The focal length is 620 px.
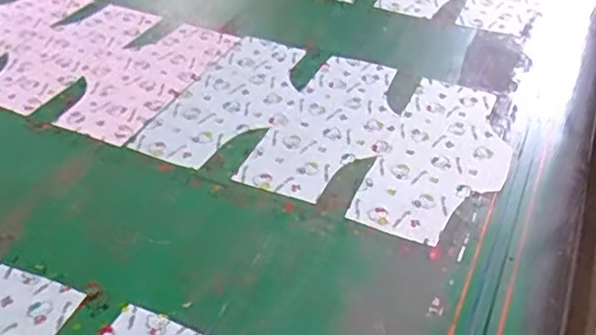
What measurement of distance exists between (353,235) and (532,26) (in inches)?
24.65

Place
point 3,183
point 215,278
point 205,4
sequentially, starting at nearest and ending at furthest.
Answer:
point 215,278 → point 3,183 → point 205,4

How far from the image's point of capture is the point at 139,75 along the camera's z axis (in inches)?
41.41

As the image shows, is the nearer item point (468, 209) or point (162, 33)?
point (468, 209)

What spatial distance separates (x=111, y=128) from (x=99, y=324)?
0.35 m

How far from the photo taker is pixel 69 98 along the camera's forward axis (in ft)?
3.34

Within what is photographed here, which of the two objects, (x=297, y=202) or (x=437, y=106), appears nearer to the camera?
(x=297, y=202)

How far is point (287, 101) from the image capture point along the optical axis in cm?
96.7

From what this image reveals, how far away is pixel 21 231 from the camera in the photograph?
790 mm

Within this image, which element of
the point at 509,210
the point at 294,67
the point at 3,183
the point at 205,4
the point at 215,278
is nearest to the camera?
the point at 215,278

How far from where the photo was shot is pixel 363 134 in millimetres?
896

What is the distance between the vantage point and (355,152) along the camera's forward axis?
86.6 cm

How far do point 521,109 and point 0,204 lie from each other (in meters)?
0.73

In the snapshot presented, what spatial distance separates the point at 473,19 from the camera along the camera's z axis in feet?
3.81

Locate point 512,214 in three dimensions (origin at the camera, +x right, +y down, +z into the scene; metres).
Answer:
(0.273, 0.060, 0.767)

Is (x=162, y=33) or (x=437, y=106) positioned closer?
(x=437, y=106)

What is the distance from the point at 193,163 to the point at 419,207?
0.31 metres

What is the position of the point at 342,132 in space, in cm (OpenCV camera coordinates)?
(6.6, -5.1, 89.9)

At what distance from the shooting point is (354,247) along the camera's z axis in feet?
2.42

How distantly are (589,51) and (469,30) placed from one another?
223 mm

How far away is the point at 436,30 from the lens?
1163 millimetres

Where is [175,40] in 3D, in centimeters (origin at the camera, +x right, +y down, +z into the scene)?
(-22.0, -23.0, 114.0)

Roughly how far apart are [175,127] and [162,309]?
324 mm
